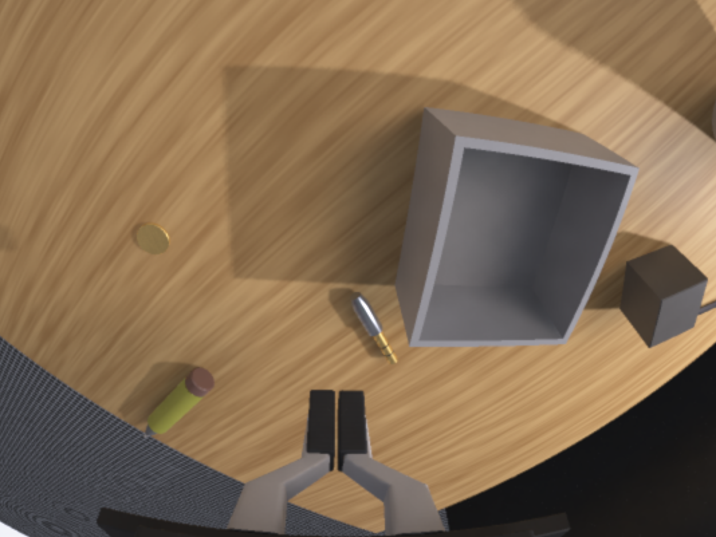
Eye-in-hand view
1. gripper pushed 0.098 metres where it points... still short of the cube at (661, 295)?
nope
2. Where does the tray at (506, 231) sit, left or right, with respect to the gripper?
right
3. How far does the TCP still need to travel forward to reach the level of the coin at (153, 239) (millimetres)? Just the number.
86
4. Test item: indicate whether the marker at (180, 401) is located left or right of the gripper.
left
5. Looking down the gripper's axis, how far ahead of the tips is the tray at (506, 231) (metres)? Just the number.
0.09
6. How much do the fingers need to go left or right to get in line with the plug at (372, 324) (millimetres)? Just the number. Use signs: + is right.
21
